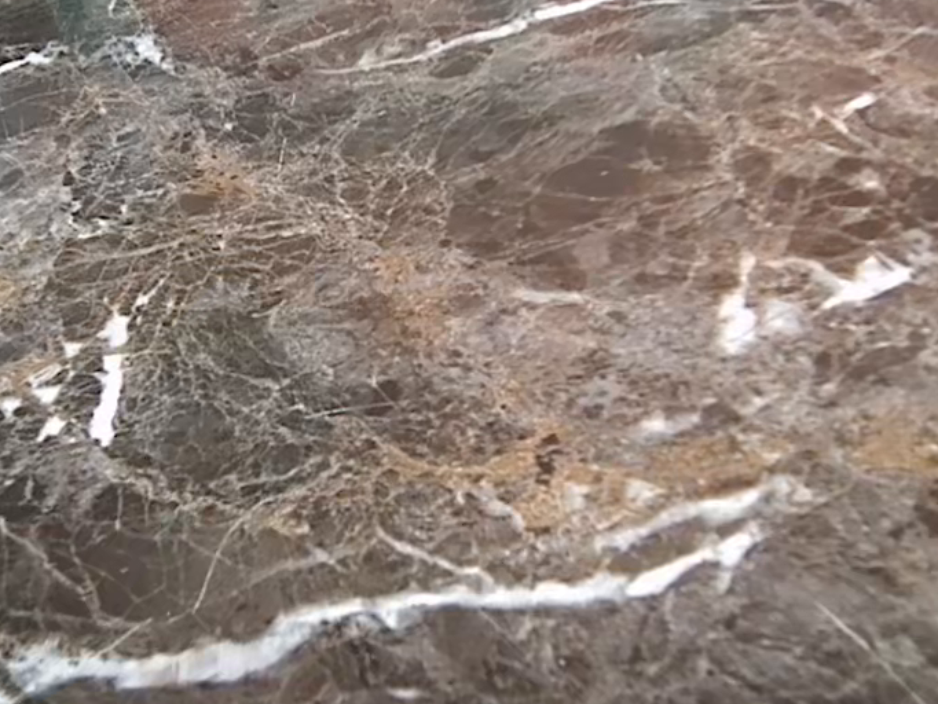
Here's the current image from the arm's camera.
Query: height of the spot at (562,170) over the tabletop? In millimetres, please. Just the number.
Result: 0
